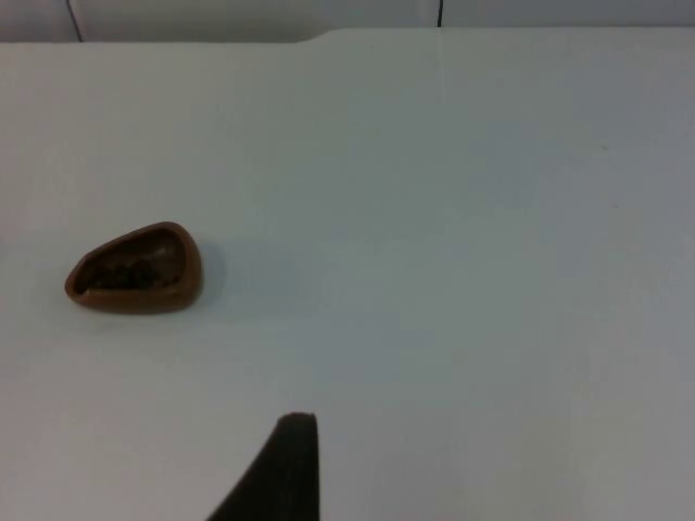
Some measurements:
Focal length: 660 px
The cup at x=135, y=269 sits 0.504 m from the camera.
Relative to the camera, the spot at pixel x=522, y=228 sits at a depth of 0.531 m.
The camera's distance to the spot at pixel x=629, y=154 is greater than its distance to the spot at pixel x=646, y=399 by 0.156 m.
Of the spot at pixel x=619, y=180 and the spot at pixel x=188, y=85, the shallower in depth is the spot at pixel x=619, y=180.
